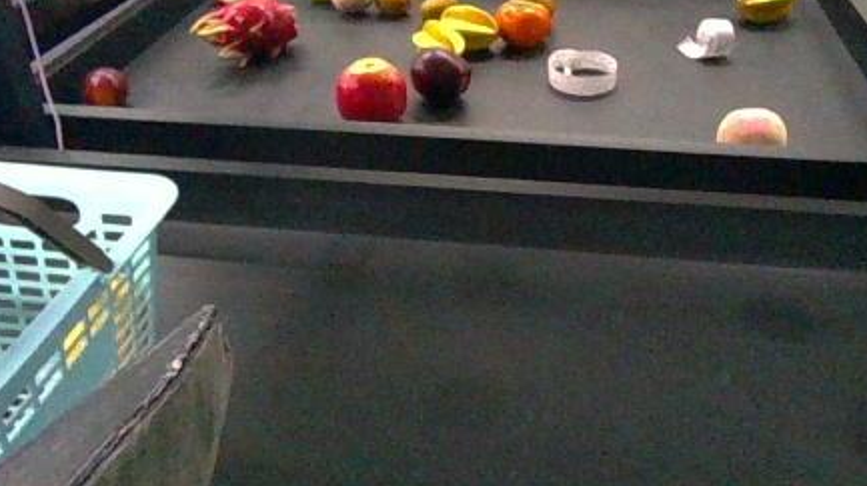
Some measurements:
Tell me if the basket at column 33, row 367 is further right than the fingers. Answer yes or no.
No
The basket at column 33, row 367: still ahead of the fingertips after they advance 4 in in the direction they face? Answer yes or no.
Yes
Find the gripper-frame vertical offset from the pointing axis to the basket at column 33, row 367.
Down 9.7 in
